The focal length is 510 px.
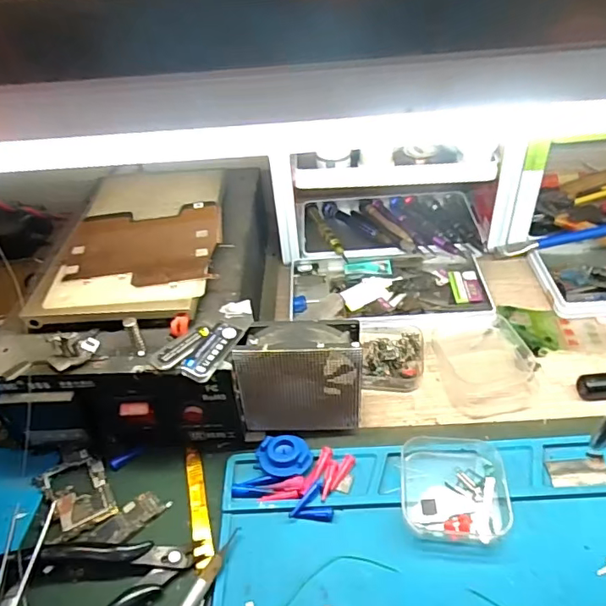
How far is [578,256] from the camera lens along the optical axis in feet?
1.60

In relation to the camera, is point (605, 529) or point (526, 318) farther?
point (526, 318)

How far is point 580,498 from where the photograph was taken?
313mm

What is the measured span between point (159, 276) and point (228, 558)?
0.595 feet

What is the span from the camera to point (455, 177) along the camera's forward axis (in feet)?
1.52

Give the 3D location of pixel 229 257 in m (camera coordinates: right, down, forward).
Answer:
(-0.055, -0.034, 0.380)

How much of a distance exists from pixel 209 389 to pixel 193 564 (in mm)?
103

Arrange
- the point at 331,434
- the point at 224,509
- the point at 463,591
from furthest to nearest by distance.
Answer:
the point at 331,434 > the point at 224,509 > the point at 463,591

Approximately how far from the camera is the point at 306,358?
0.31m

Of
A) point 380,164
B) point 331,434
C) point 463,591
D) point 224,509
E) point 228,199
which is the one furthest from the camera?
point 380,164

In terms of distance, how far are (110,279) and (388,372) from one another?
213mm

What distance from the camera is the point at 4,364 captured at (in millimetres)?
315

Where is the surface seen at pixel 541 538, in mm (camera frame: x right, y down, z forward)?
(139, 137, 296)

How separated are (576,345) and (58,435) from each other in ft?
1.29

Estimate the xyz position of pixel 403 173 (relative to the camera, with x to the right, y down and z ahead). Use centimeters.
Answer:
(9.3, -12.0, 47.3)

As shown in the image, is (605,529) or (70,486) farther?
(70,486)

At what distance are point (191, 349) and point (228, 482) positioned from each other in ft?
0.32

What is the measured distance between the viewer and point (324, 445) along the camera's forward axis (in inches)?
13.63

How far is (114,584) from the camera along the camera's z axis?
0.968ft

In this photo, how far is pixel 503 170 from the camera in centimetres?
44.9

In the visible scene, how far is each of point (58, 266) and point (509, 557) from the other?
1.119 ft

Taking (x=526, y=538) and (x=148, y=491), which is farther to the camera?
(x=148, y=491)

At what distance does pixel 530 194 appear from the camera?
46.0 centimetres
